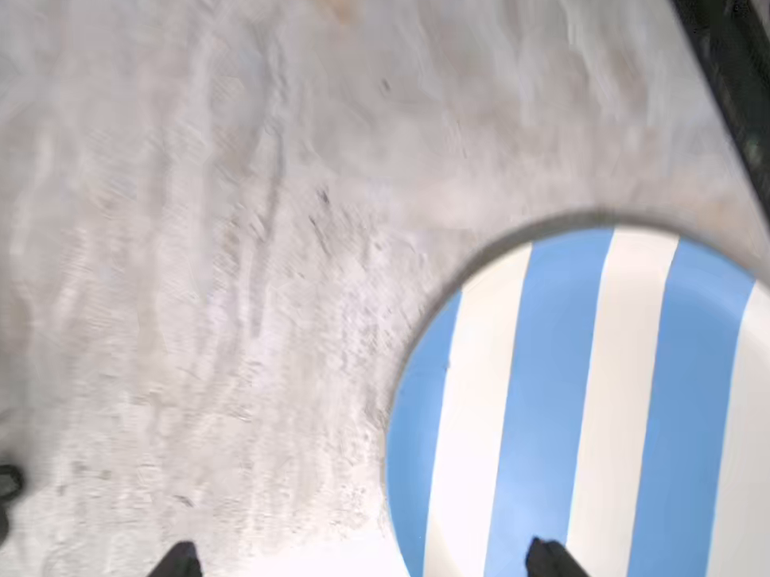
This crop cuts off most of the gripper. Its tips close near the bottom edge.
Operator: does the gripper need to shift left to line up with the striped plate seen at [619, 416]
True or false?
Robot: false
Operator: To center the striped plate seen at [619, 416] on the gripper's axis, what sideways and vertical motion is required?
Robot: It's 12.2 cm to the right and 8.3 cm down in the gripper's frame.
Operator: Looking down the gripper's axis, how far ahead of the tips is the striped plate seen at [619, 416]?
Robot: 13.5 cm ahead.
